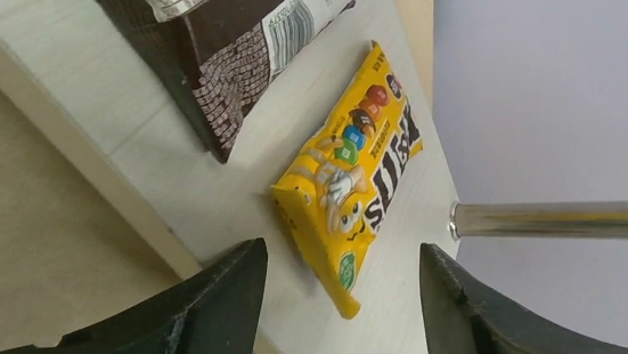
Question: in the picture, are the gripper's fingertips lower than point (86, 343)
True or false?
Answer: False.

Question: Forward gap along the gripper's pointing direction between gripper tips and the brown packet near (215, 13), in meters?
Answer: 0.027 meters from the fingertips.

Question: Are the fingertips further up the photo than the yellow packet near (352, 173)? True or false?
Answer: False.

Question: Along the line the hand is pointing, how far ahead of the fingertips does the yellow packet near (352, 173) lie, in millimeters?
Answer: Around 32 millimeters to go.

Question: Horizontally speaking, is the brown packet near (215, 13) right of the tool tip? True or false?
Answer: false

